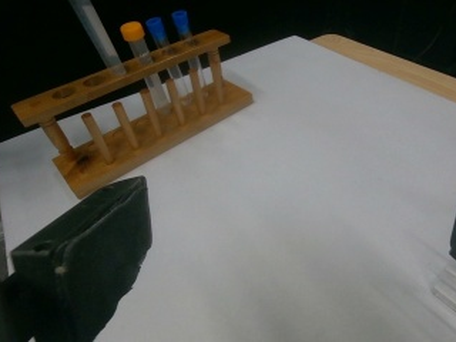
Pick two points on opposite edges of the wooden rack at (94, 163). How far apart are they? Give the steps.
Physical size: about 20.2 cm
Edge pixels: (56, 147), (225, 81)
Size in pixels = sqrt((225 - 56)^2 + (147 - 81)^2) = 181 px
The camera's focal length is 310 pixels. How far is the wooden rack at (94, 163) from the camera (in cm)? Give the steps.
Distance = focal length * physical size / size in pixels = 310 * 20.2 / 181 = 34.6 cm
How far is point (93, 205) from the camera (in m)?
0.069
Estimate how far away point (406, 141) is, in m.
0.347
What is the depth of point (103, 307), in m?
0.065
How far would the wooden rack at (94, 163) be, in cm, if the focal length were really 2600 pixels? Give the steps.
Distance = focal length * physical size / size in pixels = 2600 * 20.2 / 181 = 290.2 cm
